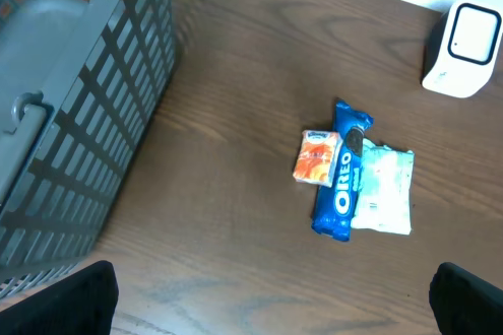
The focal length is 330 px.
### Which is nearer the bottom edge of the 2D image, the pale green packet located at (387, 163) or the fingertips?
the fingertips

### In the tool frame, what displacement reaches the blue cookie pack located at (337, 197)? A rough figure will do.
9 centimeters right, then 16 centimeters down, then 30 centimeters forward

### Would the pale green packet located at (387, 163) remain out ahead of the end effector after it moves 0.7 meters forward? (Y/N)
N

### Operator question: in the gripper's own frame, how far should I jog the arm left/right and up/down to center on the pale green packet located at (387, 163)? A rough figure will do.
16 centimeters right, then 13 centimeters down

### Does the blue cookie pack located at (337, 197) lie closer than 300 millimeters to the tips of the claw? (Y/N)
N

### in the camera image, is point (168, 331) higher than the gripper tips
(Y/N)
N

